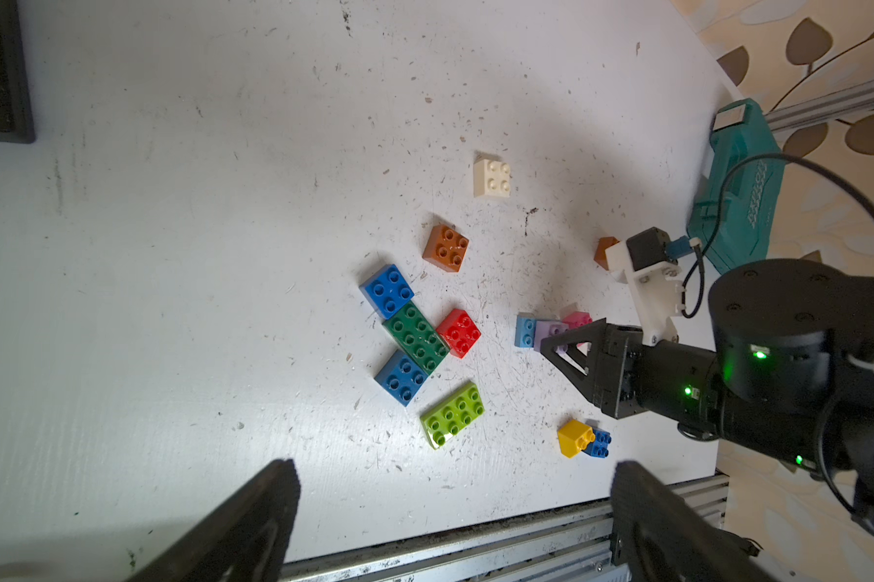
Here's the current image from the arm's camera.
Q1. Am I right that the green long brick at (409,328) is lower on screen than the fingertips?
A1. No.

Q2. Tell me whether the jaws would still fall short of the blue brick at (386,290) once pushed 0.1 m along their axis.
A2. yes

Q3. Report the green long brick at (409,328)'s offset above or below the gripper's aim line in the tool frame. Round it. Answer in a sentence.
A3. The up/down offset of the green long brick at (409,328) from the tool axis, in gripper coordinates, is 0.07 m down.

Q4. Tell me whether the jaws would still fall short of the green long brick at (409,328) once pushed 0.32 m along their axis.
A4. no

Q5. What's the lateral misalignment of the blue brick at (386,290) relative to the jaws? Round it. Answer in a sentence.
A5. The lateral move that lines the hand up with the blue brick at (386,290) is 0.06 m to the left.

